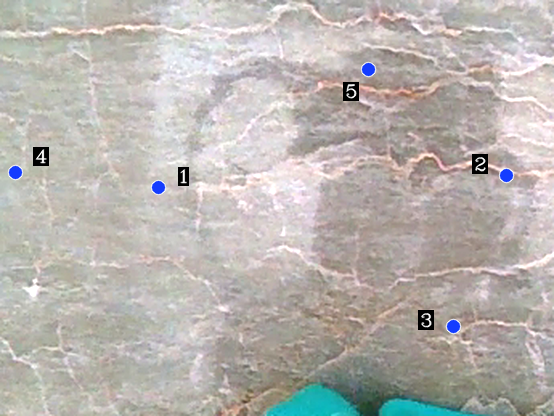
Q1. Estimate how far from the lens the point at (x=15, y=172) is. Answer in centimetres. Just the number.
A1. 9.7

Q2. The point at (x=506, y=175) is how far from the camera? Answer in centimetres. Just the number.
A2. 8.5

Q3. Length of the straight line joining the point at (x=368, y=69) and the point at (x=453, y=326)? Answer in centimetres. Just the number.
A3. 3.8

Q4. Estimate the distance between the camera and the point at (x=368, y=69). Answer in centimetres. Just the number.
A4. 8.6

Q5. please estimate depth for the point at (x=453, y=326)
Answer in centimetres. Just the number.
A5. 8.9

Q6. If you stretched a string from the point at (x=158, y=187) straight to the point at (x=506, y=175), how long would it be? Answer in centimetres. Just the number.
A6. 4.9

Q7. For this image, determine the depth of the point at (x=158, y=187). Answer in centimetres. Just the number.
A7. 9.4

